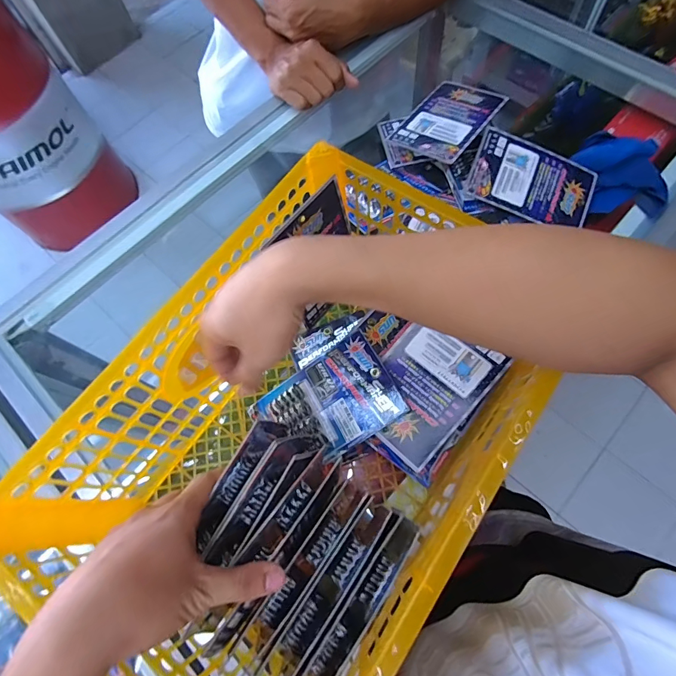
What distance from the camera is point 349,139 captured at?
2.936 ft

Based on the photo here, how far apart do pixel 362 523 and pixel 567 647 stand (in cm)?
20.3

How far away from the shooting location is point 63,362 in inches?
24.70

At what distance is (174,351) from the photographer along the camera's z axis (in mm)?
348

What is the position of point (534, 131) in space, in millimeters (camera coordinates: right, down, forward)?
(398, -415, 797)

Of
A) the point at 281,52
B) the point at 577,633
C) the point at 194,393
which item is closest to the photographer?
the point at 577,633

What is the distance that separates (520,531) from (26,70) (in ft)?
6.474

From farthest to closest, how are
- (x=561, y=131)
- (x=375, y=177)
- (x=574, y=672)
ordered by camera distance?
1. (x=561, y=131)
2. (x=375, y=177)
3. (x=574, y=672)

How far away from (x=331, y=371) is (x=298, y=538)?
0.560 ft

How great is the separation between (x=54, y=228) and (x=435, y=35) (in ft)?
5.560

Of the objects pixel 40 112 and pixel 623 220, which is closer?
pixel 623 220

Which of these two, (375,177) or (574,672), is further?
(375,177)

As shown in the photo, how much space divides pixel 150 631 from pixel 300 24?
751 millimetres

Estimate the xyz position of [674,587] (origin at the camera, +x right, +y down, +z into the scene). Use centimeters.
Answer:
(20.1, 14.9, 22.8)

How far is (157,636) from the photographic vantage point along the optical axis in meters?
0.229

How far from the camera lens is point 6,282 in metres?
1.813

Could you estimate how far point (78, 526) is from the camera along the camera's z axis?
0.345 meters

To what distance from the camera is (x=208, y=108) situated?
0.868m

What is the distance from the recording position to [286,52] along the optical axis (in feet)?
2.078

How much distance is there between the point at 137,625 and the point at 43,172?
181.0cm

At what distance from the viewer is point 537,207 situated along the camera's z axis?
1.669ft

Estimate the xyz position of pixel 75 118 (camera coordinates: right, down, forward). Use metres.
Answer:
(-0.997, -0.834, 1.560)
